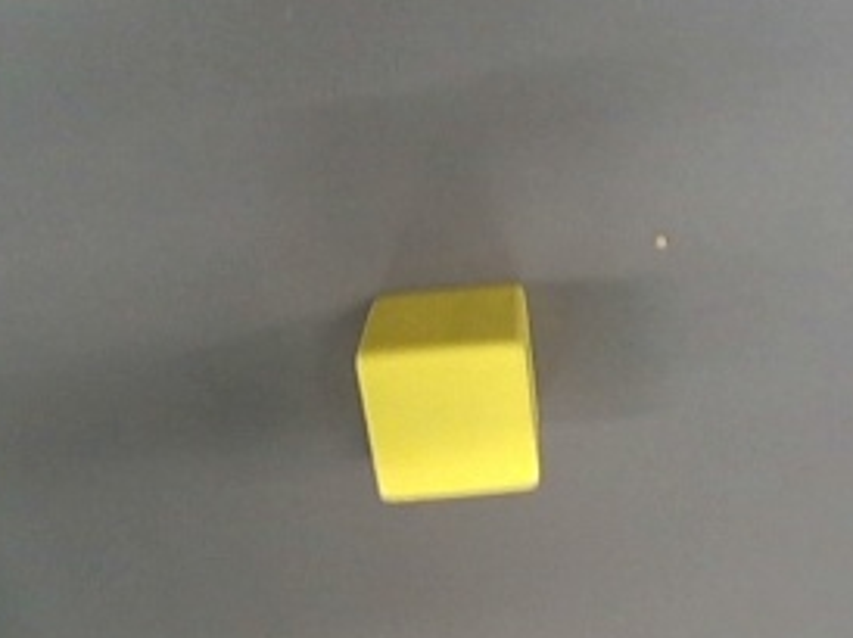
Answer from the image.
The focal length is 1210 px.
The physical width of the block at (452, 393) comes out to 5.3cm.
